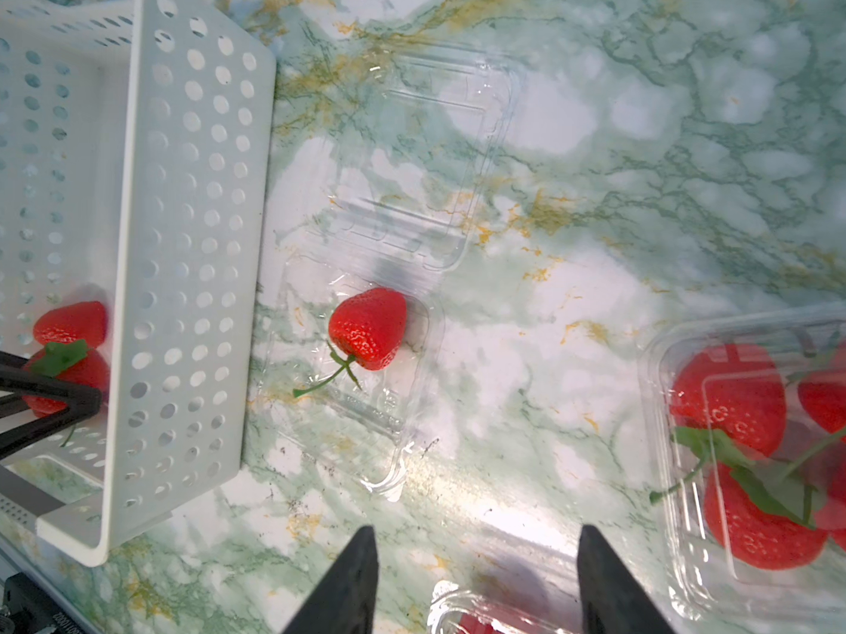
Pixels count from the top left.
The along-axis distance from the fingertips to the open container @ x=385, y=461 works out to 11.8 centimeters.
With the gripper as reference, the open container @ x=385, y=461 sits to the left.
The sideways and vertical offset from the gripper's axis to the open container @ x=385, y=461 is 5.0 centimeters left and 9.1 centimeters down.
